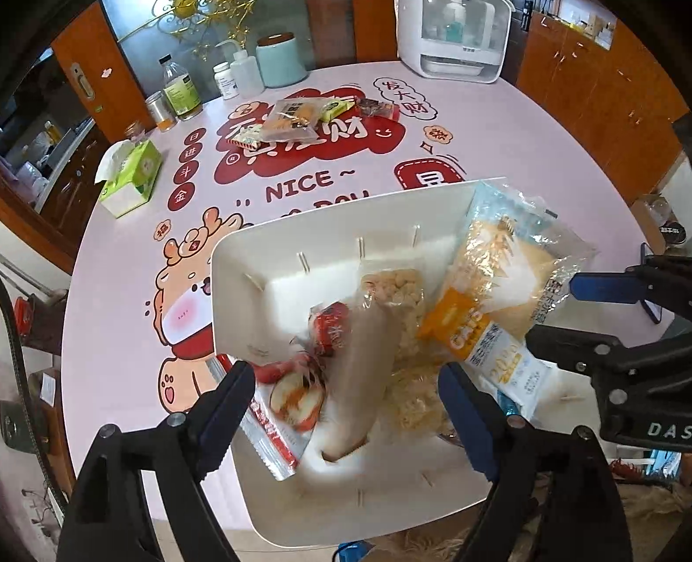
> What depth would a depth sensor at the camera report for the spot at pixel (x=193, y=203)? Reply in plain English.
About 14.0 inches from the camera.
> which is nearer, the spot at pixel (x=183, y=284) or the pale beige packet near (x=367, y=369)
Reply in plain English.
the pale beige packet near (x=367, y=369)
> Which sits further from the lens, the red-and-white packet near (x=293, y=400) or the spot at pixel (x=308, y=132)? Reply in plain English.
I'd go with the spot at pixel (x=308, y=132).
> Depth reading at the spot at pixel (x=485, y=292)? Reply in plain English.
Estimated at 8.3 inches.
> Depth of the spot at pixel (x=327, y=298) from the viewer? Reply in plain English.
The camera is 10.7 inches from the spot at pixel (x=327, y=298).
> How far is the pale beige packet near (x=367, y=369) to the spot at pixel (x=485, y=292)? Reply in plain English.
They're about 4.7 inches apart.
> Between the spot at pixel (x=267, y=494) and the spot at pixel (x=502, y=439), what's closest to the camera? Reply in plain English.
It looks like the spot at pixel (x=502, y=439) is nearer.
